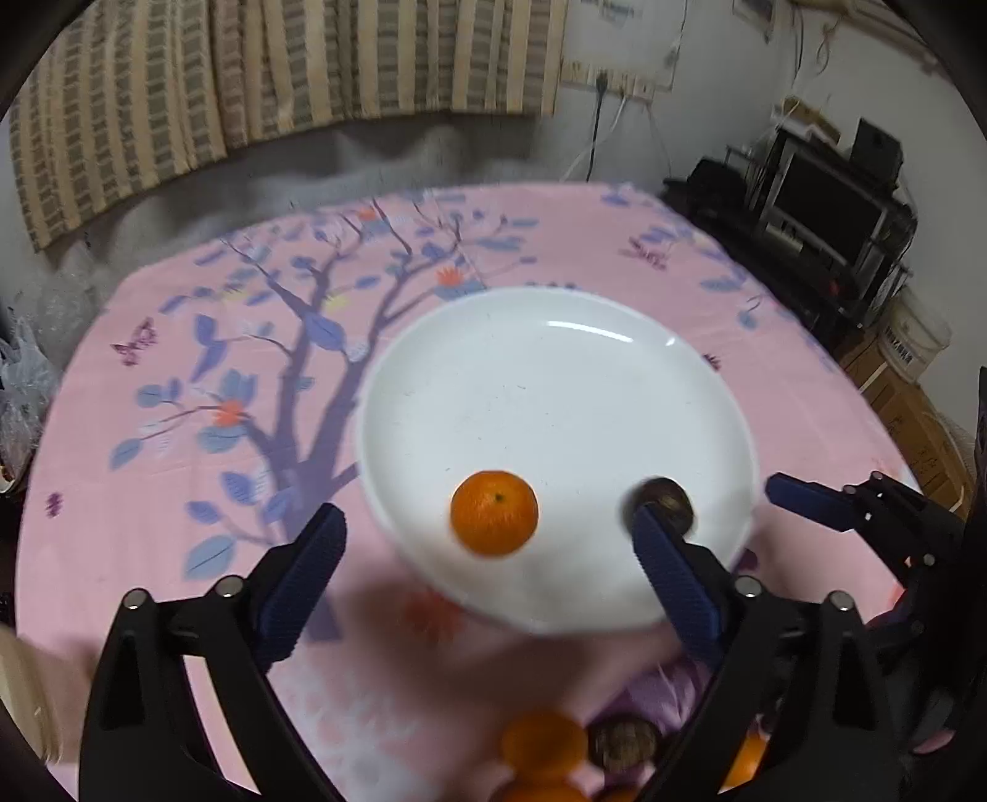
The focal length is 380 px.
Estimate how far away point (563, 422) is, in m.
0.252
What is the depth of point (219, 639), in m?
0.049
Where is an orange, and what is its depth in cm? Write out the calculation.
Location: (493, 512)
Opposite edges: (449, 514), (538, 514)
Apparent size = 538 - 449 = 89 px
True size ~ 4.3 cm
Distance = focal length * true size / apparent size = 380 * 4.3 / 89 = 18.4 cm
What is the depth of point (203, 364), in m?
0.259
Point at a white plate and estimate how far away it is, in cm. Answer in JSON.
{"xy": [555, 345], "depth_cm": 29.2}
